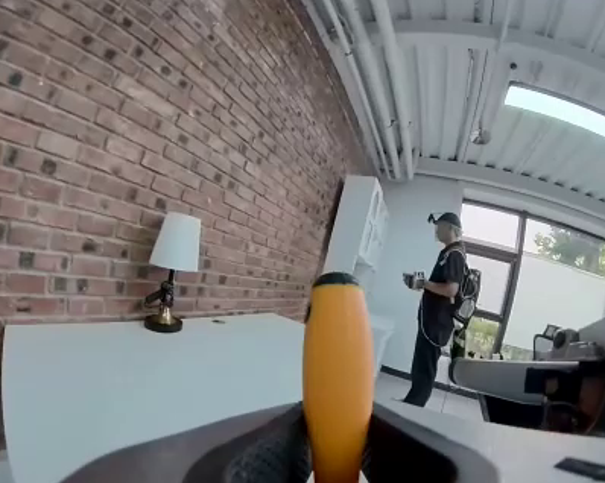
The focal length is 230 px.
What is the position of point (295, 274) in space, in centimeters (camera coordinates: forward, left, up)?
(162.9, 5.1, -23.1)

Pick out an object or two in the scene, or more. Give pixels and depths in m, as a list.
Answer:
- screwdriver [338, 391]: 0.066 m

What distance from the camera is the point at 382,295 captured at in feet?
9.407

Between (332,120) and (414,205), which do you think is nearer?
(332,120)

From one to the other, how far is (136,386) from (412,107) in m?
2.937

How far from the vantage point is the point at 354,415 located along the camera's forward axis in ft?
0.204

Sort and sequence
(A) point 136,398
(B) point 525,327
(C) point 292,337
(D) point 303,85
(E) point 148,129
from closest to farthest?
(A) point 136,398
(E) point 148,129
(C) point 292,337
(D) point 303,85
(B) point 525,327

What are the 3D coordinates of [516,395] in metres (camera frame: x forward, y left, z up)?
(0.100, -0.157, -0.108)

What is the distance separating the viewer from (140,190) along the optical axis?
0.691 meters

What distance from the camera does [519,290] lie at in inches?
90.49

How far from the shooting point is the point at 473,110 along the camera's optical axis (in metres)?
1.838

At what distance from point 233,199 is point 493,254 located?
3.352 m

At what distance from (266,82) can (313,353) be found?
1.327 meters

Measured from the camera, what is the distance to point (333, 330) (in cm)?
7.5

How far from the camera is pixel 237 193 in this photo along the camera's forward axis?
42.01 inches

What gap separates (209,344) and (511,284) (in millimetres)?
3573

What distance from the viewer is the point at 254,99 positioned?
41.08 inches

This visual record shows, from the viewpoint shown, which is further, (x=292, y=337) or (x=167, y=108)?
(x=292, y=337)
